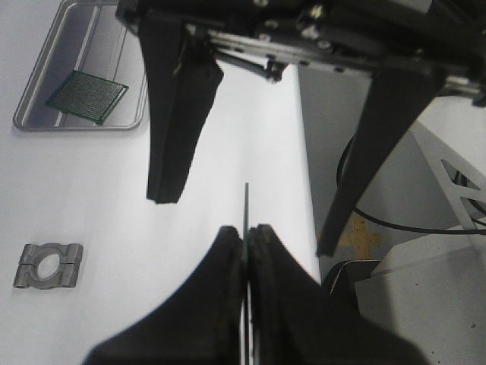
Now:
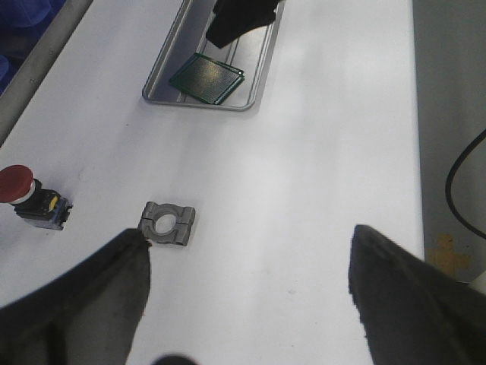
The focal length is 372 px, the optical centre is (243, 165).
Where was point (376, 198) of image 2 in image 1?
[269, 205]
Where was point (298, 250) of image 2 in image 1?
hidden
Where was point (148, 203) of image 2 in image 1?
[26, 246]
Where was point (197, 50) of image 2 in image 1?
[76, 67]
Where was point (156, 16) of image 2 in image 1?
[27, 33]
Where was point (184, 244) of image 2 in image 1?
[73, 286]
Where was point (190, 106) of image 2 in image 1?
[70, 129]
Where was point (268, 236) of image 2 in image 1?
[165, 262]
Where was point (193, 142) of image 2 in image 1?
[76, 170]
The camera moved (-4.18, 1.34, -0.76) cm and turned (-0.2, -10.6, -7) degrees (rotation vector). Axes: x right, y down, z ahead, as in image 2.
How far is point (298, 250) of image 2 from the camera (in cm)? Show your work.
Match in image 1: hidden, so can't triangulate
Depth by eye ≈ 35.0 cm
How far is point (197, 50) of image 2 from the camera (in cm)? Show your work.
Match in image 1: (76, 67)
Lens distortion: small
Corrected for the turn = (76, 67) rotated by (0.2, 10.6, 7) degrees = (165, 57)
Disparity in x = 165 - 197 = -32 px
Pixels from centre = 165 - 243 = -78 px
Depth = (focal length * move right - pixels from centre * move ahead) / disparity = (372 * (-4.18) - (-78) * (-0.76)) / (-32) = (-1554.96 - 59.28) / (-32) = -1614.24 / (-32) = 50.4 cm
